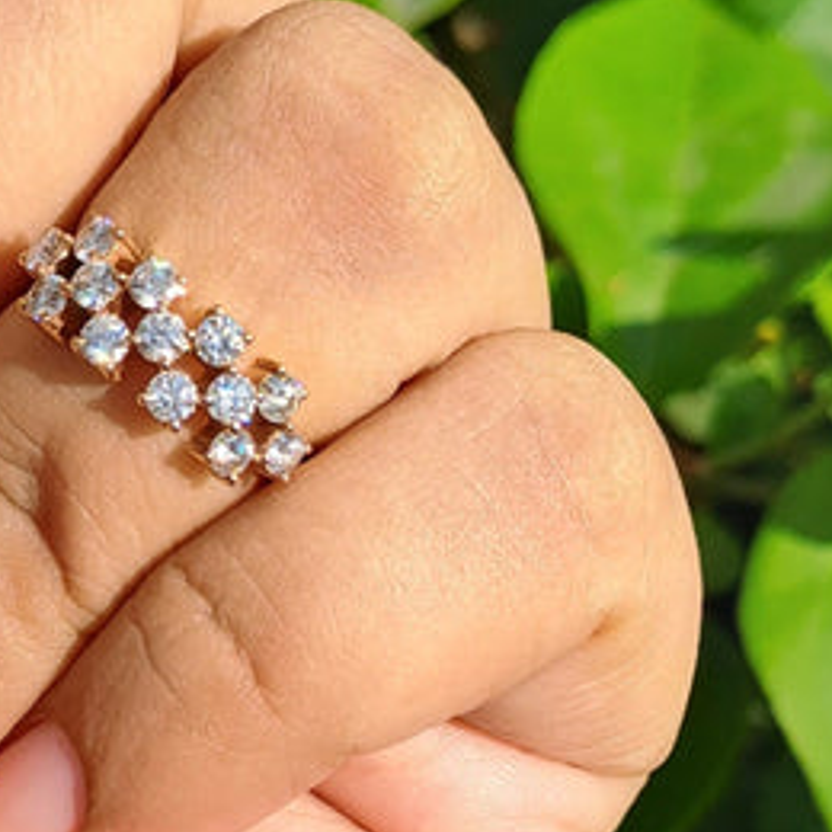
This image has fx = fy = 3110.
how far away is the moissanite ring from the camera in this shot ~16.4 cm
